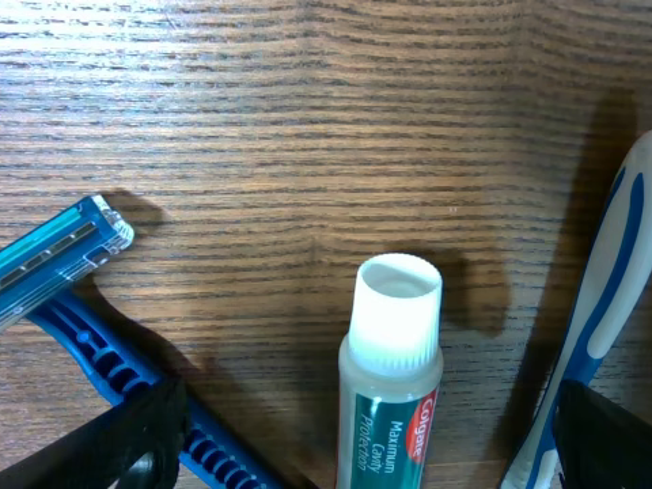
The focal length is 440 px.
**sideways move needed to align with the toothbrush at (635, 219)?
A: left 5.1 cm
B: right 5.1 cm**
B

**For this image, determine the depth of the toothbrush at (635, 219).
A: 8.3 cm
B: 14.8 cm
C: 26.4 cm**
A

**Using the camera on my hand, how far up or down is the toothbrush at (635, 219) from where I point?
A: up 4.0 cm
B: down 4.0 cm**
A

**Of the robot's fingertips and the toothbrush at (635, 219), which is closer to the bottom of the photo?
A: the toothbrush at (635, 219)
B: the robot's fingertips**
B

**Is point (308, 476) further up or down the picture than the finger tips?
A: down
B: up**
A

